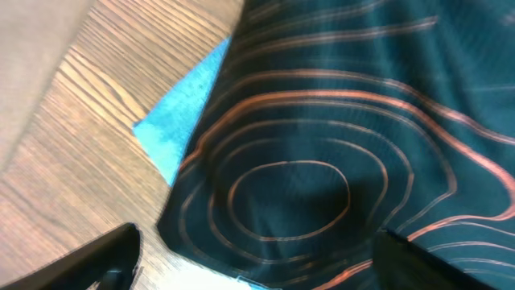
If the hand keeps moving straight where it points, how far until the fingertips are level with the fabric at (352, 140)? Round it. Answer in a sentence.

I'd say 11 centimeters.

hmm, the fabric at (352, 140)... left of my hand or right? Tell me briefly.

Right, judging by the image.

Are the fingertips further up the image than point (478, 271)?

Yes.

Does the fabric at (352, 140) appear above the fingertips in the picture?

Yes.

